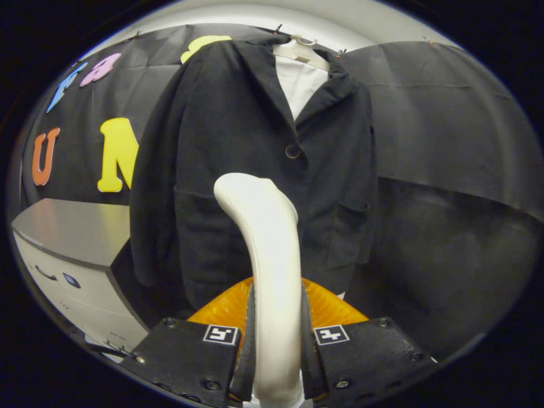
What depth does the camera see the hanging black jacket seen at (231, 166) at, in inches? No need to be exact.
9 in

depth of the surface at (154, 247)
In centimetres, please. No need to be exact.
25 cm

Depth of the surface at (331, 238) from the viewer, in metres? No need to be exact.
0.30 m

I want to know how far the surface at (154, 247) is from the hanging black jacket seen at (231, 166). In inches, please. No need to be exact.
8 in

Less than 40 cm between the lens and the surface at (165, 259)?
yes

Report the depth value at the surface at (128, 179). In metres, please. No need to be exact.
0.49 m

